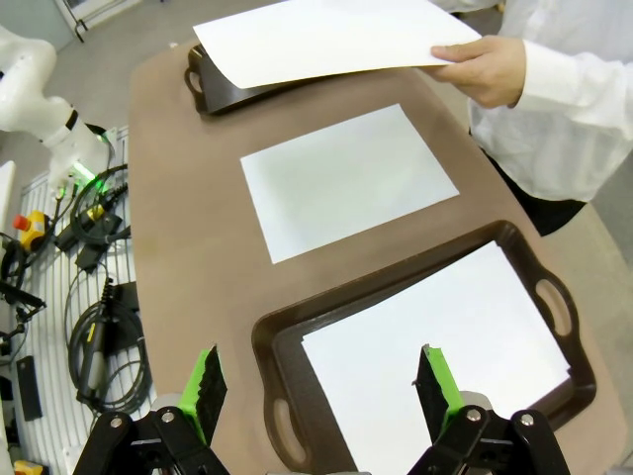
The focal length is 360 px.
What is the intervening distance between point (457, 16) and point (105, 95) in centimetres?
272.9

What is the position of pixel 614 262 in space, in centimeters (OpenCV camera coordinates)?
(140.6, 7.3, 127.4)

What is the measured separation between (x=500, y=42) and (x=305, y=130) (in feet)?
1.207

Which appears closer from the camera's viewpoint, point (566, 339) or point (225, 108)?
point (566, 339)

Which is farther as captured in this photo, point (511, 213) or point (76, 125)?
point (76, 125)

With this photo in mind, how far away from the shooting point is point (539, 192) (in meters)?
0.602

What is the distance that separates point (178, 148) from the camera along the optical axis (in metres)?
0.624

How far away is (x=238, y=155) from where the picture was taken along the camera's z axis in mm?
594

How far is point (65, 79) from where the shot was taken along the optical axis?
2.514 meters

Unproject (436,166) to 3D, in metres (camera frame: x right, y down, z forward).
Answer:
(0.187, -0.127, 0.534)

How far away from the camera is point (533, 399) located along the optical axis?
14.41 inches

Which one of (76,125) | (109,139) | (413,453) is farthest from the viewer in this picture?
(109,139)

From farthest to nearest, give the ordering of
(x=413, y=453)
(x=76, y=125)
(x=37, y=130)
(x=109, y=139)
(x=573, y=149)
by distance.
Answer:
(x=109, y=139) → (x=76, y=125) → (x=37, y=130) → (x=573, y=149) → (x=413, y=453)

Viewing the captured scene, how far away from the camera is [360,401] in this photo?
0.400 meters

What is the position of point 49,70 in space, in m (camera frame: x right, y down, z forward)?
(-0.608, -0.400, 0.570)

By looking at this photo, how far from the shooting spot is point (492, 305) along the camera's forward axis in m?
0.427

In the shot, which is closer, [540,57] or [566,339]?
[540,57]

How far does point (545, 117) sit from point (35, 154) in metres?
2.998

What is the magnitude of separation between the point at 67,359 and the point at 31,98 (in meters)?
0.569

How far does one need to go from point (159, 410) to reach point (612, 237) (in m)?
1.937

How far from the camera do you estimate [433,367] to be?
0.389ft

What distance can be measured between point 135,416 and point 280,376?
0.355 metres

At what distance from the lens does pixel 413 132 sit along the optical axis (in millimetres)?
571
